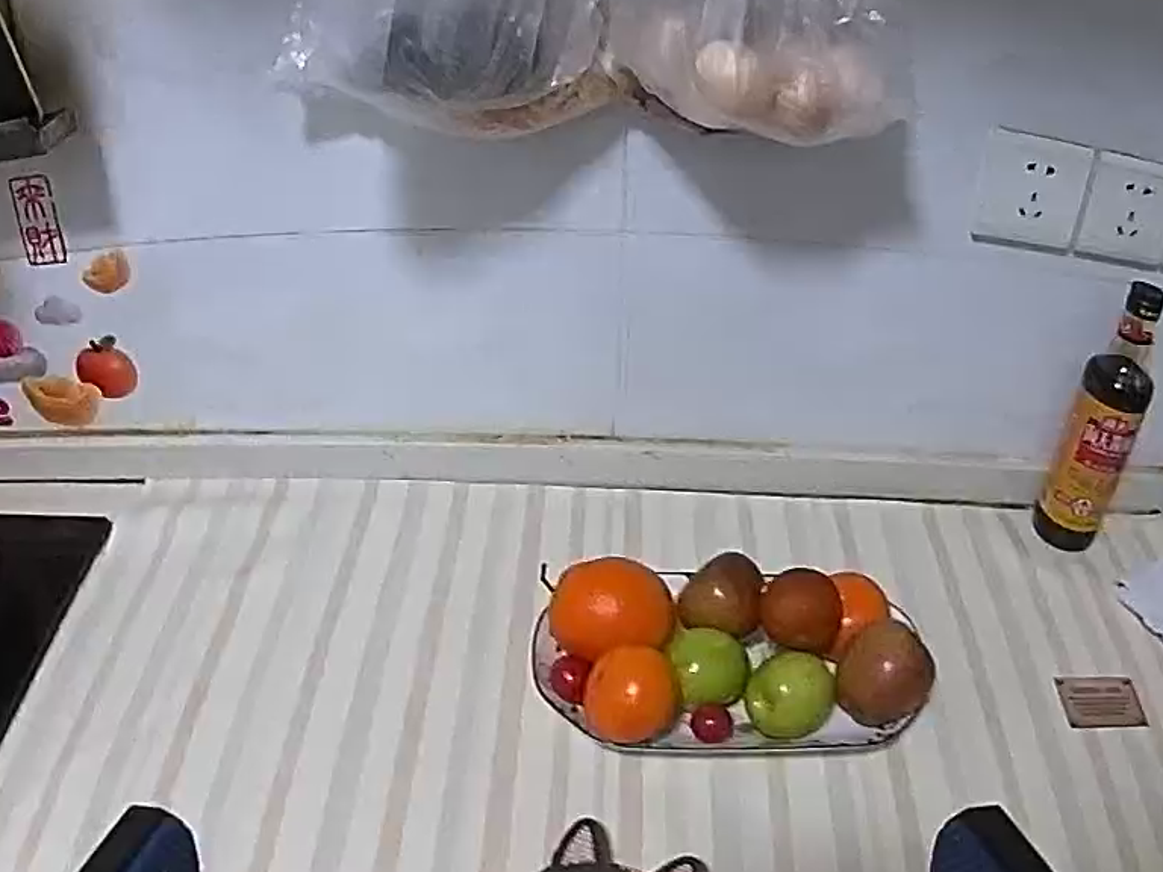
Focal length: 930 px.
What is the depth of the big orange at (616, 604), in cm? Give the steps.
Actual size ≈ 8.0 cm
Opposite edges: (548, 618), (670, 593)
Apparent size = sqrt((670 - 548)^2 + (618 - 593)^2) = 125 px
Depth = focal length * actual size / apparent size = 930 * 8.0 / 125 = 59.5 cm
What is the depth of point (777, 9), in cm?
43.5
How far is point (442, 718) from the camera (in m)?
0.610
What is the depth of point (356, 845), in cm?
53.7
